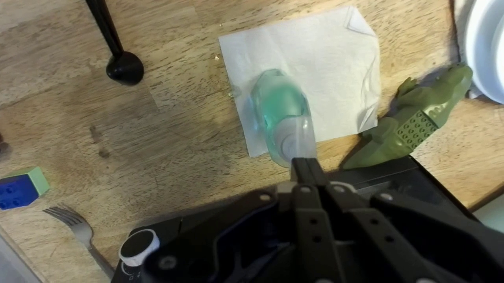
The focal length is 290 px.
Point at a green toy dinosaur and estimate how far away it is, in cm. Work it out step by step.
Position in the image: (410, 121)
Edges: (375, 164), (453, 65)
Size in the image = sqrt((453 - 375)^2 + (164 - 65)^2) = 126 px
Actual size: about 12.7 cm
Distance = focal length * actual size / size in the image = 290 * 12.7 / 126 = 29.2 cm
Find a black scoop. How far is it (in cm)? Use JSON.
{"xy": [125, 67], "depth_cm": 29.3}
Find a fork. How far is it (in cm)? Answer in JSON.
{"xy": [81, 230], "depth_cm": 39.4}
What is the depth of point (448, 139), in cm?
36.0
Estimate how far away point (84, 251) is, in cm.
41.2
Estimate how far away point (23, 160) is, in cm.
35.5
